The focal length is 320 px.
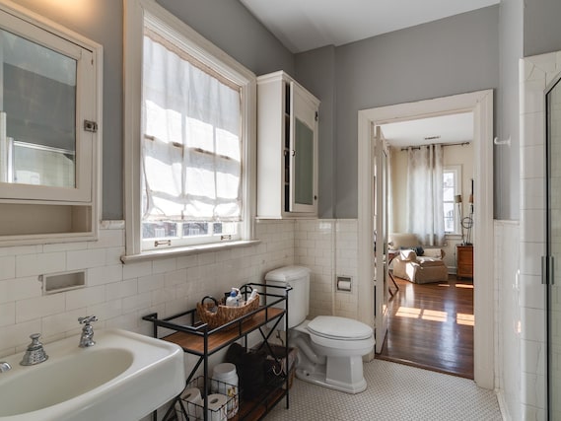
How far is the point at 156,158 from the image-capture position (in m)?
1.65

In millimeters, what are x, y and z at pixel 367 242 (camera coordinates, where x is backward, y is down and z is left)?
(-2738, 274, -756)

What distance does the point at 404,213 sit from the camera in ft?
22.6

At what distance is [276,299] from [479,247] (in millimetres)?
1573

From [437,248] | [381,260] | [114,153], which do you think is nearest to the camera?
[114,153]

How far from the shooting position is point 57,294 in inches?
47.6

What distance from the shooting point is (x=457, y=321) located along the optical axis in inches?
145

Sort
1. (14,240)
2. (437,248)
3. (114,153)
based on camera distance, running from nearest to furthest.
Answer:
(14,240), (114,153), (437,248)

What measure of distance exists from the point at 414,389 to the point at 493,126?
6.59 feet

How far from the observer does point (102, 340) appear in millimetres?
1230

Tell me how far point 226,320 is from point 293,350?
0.99m

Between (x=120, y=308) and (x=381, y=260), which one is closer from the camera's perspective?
(x=120, y=308)

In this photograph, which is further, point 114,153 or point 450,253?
point 450,253

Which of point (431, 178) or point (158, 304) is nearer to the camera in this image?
point (158, 304)

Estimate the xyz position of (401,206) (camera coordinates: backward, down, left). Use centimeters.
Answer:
(-693, -9, -268)

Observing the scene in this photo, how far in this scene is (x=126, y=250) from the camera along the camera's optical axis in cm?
145

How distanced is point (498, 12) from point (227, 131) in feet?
7.18

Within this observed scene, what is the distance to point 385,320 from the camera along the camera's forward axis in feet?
10.9

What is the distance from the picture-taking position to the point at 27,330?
3.68 ft

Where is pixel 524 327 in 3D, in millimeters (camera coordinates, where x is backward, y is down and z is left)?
(-1460, 547, -1135)

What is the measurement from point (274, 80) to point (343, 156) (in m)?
0.93

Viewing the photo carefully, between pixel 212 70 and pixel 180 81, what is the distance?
322mm

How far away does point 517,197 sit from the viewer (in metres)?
1.62
